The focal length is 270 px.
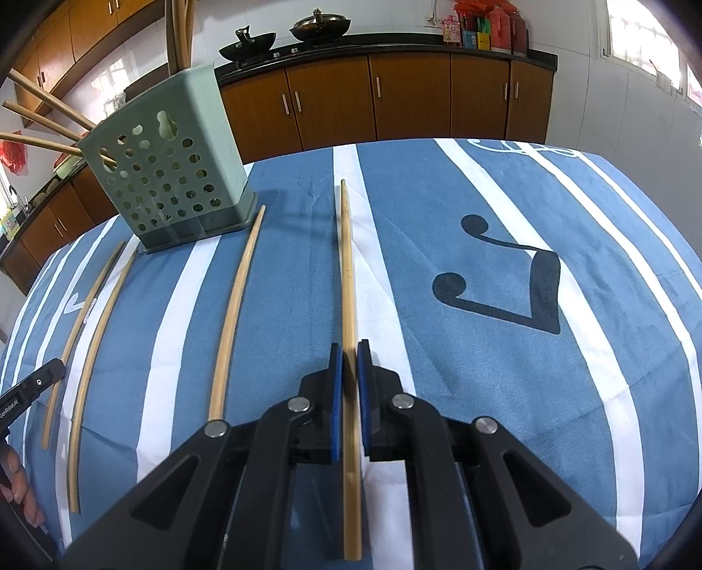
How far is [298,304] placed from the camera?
0.154 m

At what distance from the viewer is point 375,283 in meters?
0.157

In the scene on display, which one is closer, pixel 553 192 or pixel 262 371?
pixel 262 371

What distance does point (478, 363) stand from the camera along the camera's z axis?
116mm

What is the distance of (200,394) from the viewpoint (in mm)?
122

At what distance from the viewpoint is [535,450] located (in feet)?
0.271

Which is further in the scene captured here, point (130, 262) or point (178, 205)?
point (130, 262)

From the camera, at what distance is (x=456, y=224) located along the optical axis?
185 mm

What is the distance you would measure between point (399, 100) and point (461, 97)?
1.120 feet

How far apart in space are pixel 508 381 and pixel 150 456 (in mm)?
194

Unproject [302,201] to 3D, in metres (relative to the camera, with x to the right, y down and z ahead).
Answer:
(-0.042, -0.074, 0.226)

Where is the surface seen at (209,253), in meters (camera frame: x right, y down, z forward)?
(-0.114, -0.026, 0.198)

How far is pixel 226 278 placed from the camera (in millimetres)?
176

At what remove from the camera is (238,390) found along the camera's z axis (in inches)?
4.82

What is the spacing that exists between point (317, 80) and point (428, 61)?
53.3cm

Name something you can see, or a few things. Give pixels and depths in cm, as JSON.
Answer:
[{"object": "chopstick", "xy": [347, 272], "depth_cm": 16.0}]

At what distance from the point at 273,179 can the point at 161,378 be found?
0.723 feet

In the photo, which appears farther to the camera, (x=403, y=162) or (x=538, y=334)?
(x=403, y=162)
